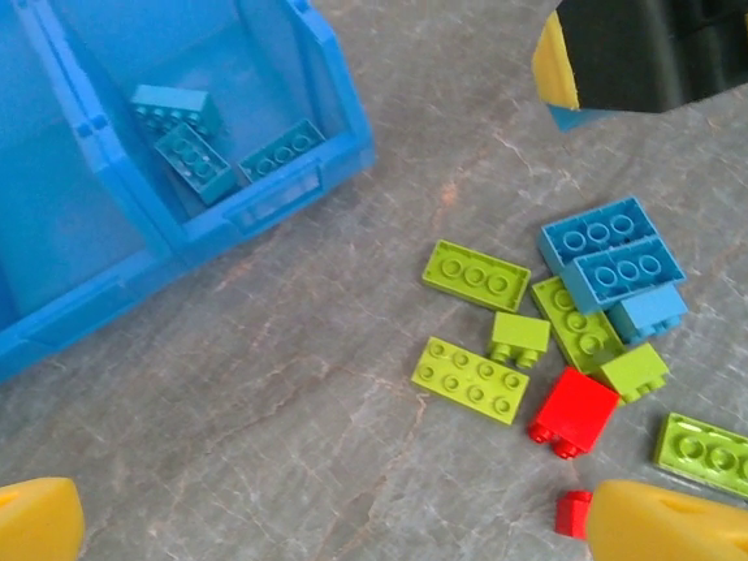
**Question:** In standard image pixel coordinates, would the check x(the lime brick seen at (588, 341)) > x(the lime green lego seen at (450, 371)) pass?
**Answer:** yes

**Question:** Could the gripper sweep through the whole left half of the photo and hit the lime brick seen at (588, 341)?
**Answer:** no

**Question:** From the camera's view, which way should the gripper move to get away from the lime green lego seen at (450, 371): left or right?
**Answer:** left

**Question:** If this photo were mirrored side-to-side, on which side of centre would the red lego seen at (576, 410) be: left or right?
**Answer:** left

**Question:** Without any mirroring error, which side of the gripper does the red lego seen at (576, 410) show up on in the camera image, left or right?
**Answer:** right

